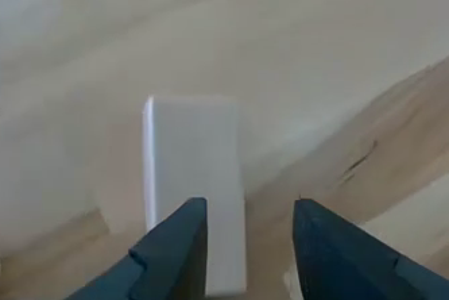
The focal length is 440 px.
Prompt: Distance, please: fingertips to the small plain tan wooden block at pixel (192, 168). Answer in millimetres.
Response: ~51 mm.

